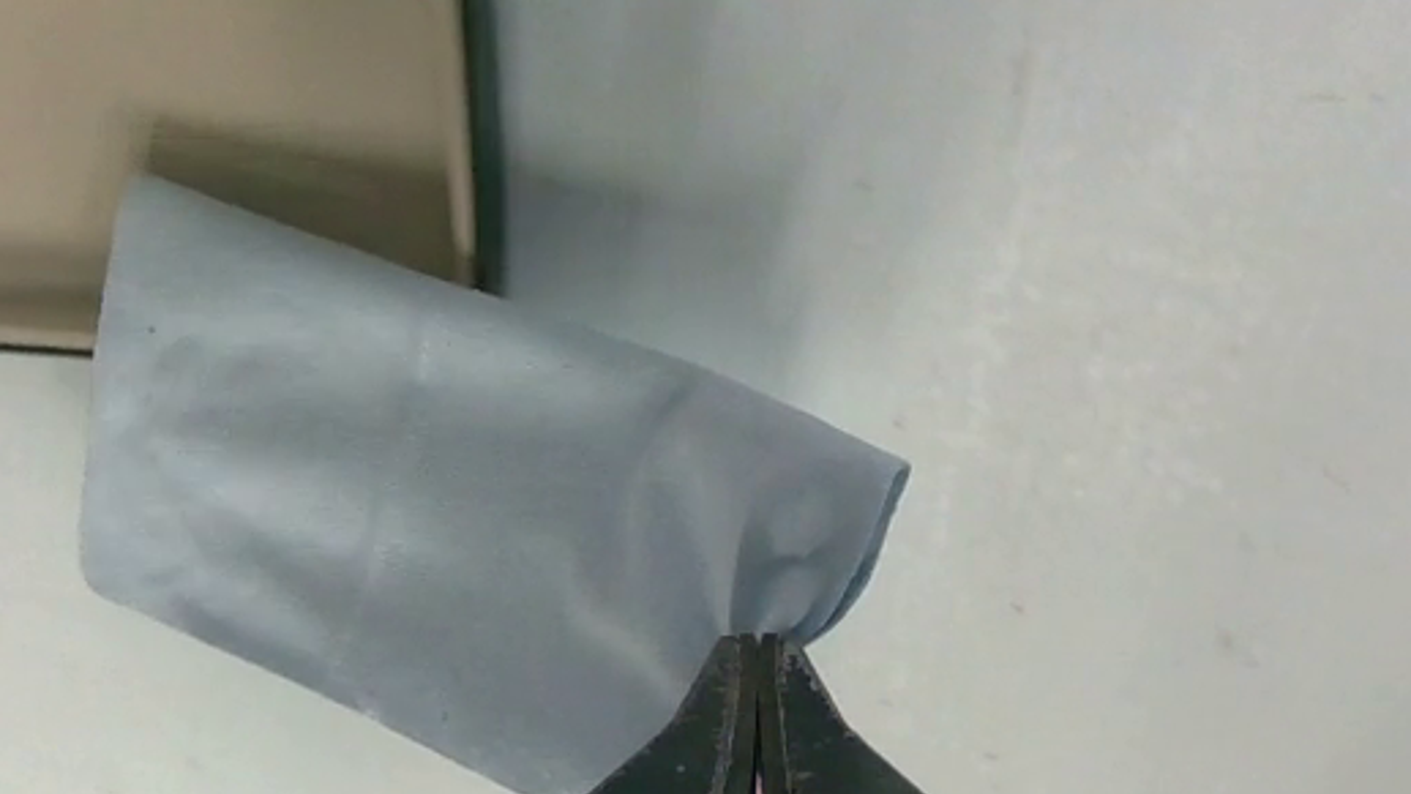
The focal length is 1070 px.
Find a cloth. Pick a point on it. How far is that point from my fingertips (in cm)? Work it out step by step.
Where the fingertips would meet: pixel (760, 660), depth ≈ 14.9 cm
Cloth: pixel (402, 533), depth ≈ 15.0 cm
Ahead = object depth − fingertip depth = 15.0 − 14.9 = 0.1 cm
Right of the fingertips ≈ -5.0 cm
Down from the fingertips ≈ -1.8 cm
Total distance = √(ahead² + right² + down²) = √(0.1² + (-5.0)² + (-1.8)²) = 5.3 cm
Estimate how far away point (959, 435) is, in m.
0.18
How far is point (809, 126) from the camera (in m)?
0.17
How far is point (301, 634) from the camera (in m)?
0.16
